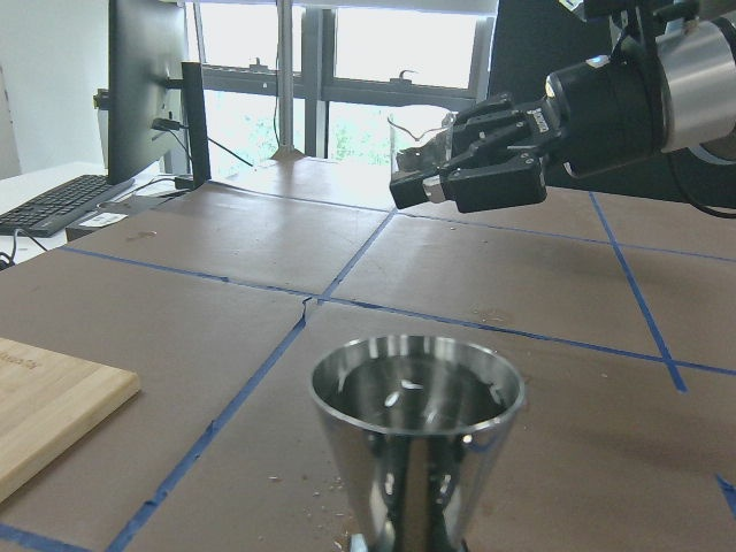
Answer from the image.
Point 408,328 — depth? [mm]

It's roughly 613 mm from the lens.

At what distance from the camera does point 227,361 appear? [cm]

52.7 cm or so.

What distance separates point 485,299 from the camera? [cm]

Estimated at 69.6 cm.

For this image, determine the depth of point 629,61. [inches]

The camera is 13.1 in from point 629,61.

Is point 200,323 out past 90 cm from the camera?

No.

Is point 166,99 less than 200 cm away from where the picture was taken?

Yes.

